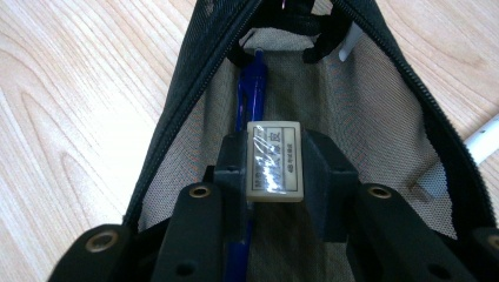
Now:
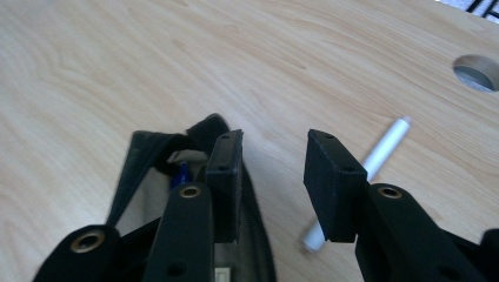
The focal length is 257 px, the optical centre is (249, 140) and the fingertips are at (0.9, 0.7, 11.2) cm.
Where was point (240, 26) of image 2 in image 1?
out of view
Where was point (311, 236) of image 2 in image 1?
[428, 178]
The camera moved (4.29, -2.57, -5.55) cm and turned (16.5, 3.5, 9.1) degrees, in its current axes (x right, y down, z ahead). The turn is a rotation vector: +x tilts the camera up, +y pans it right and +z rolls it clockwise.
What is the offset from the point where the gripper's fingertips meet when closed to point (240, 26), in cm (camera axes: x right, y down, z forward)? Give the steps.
Match in image 1: out of view, so can't triangulate
Estimated depth ≈ 30.2 cm
Right of the camera = (x − centre x) × depth / focal length = (240 − 249) × 30.2 / 257 = -1.1 cm
Down from the camera = (y − centre y) × depth / focal length = (26 − 140) × 30.2 / 257 = -13.4 cm
Offset = (right, down, depth) − fingertips = (-1.1, -13.4, 30.2) − (0.9, 0.7, 11.2) = (-2.0, -14.1, 19.0) cm
Between the fingers? no
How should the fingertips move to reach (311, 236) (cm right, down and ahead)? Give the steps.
Match in image 1: (428, 178)
Lens distortion: small
With the camera's turn undone = (428, 178) rotated by (-16.5, -3.5, -9.1) degrees = (427, 226)
Parallax in x = 427 − 311 = 116 px
Pixels from centre = 427 − 249 = 178 px
Depth = (focal length × move right − pixels from centre × move ahead) / parallax = (257 × 4.29 − 178 × (-5.55)) / 116 = (1102.53 − (-987.9)) / 116 = 2090.43 / 116 = 18.0 cm
Right of the camera = (x − centre x) × depth / focal length = (311 − 249) × 18.0 / 257 = 4.3 cm
Down from the camera = (y − centre y) × depth / focal length = (236 − 140) × 18.0 / 257 = 6.7 cm
Offset = (right, down, depth) − fingertips = (4.3, 6.7, 18.0) − (0.9, 0.7, 11.2) = (3.4, 6.0, 6.8) cm
Between the fingers? no
